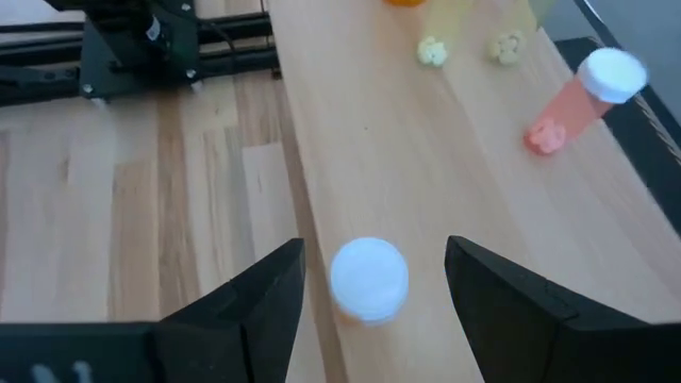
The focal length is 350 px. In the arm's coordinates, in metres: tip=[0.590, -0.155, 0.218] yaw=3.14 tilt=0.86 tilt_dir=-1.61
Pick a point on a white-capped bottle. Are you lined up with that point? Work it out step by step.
White-capped bottle: pixel (369, 279)
Spot straight below the gripper: (375, 260)
Gap right in the picture ≈ -0.001 m
Gap up in the picture ≈ -0.006 m
Picture right, in the arm's axes = (cos(yaw), sin(yaw)) = (cos(3.14), sin(3.14)) = (-1.000, 0.002)
Picture up, in the arm's axes = (-sin(yaw), cos(yaw)) = (-0.002, -1.000)
Move = gap right × picture right + gap up × picture up = -0.001 × (-1.000, 0.002) + (-0.006) × (-0.002, -1.000) = (0.001, 0.006) m
Target = tip + move = (0.590, -0.155) + (0.001, 0.006) = (0.591, -0.149) m
Distance to move = √(0.001² + 0.006²) = 0.006 m
Lined up (within 0.02 m)? 0.006 < 0.02, so yes
